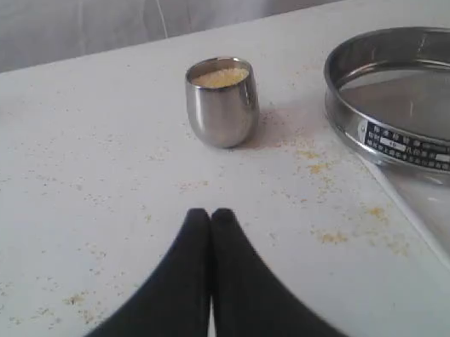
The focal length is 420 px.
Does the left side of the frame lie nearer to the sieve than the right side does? no
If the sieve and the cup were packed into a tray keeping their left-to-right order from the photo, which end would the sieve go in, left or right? right
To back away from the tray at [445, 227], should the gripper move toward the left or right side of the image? left
